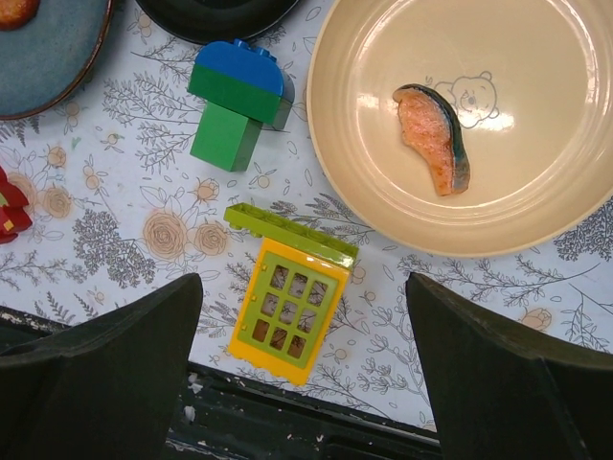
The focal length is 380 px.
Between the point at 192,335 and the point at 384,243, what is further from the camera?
the point at 384,243

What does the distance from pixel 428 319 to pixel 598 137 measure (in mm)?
190

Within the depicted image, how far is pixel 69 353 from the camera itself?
2.81 inches

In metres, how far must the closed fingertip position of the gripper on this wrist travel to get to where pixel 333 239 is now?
0.132

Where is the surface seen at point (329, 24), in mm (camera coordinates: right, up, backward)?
(14, 128, -228)

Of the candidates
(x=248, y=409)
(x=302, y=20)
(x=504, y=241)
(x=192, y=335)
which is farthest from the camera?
(x=248, y=409)

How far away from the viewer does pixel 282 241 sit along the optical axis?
0.842 ft

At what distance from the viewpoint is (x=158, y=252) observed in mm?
315

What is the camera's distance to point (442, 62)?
24.3 cm

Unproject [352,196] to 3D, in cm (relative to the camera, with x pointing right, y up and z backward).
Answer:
(3.0, 2.5, -24.9)

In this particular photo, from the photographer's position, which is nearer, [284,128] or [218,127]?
[218,127]

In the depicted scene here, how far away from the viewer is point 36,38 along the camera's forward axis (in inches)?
11.37

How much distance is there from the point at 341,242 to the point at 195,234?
0.118 meters

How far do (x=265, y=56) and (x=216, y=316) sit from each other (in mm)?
204

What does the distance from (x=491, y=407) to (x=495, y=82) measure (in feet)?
0.728

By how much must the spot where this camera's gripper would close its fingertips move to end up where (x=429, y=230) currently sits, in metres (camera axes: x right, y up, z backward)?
(0.084, 0.022, -0.103)

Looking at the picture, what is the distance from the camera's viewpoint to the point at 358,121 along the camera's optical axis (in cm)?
26.0

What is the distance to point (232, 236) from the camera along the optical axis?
29.8 centimetres

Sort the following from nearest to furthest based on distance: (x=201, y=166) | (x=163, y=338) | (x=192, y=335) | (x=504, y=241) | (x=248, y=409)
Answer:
(x=163, y=338)
(x=192, y=335)
(x=504, y=241)
(x=201, y=166)
(x=248, y=409)

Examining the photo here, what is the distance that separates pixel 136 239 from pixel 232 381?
5.85 inches

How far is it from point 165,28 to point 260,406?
307mm

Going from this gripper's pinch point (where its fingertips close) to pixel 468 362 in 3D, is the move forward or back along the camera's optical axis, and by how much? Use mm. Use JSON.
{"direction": "back", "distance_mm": 56}

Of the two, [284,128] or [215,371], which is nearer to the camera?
[284,128]

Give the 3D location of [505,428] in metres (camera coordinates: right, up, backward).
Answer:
(0.041, -0.040, -0.076)

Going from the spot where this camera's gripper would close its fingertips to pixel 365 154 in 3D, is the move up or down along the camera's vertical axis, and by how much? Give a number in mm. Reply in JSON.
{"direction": "up", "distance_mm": 74}

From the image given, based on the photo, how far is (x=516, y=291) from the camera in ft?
0.862

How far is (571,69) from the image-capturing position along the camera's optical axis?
0.228 m
